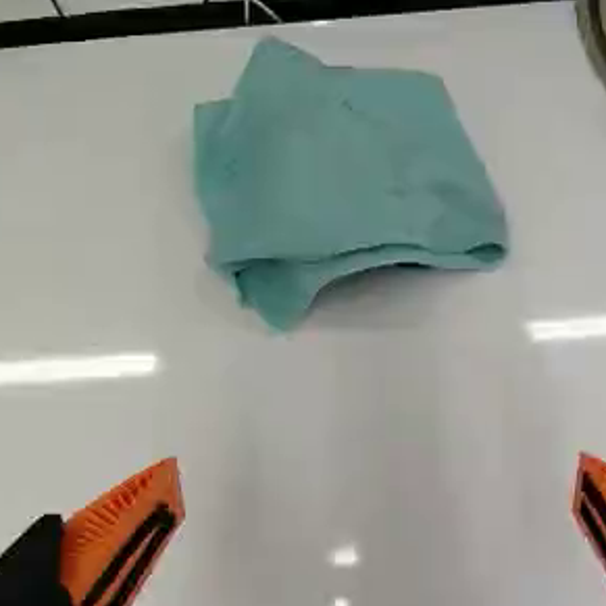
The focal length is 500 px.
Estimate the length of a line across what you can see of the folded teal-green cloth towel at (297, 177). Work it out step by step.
Physical size ≈ 20.0 cm
Opposite edges: (200, 206), (464, 128)
Size in the image = sqrt((464 - 200)^2 + (206 - 128)^2) = 275 px
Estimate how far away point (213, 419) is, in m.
0.299
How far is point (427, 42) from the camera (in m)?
0.420
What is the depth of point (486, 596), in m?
0.264
